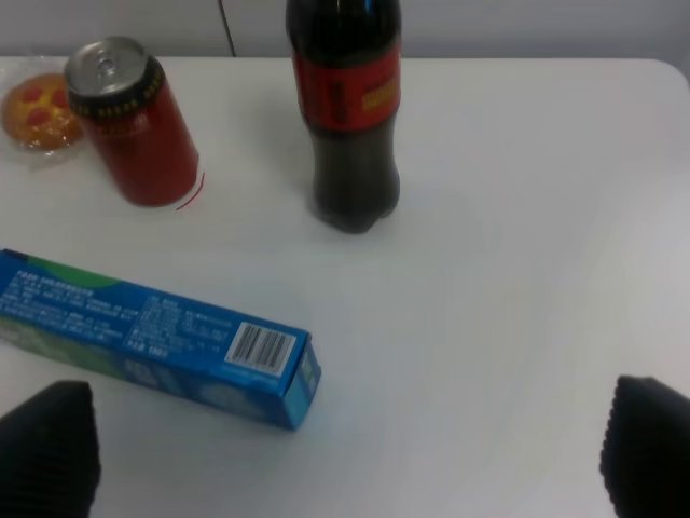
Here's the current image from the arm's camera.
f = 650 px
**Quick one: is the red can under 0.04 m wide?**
No

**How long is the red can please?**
0.120 m

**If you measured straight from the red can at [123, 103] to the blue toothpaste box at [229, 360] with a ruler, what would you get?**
0.174 m

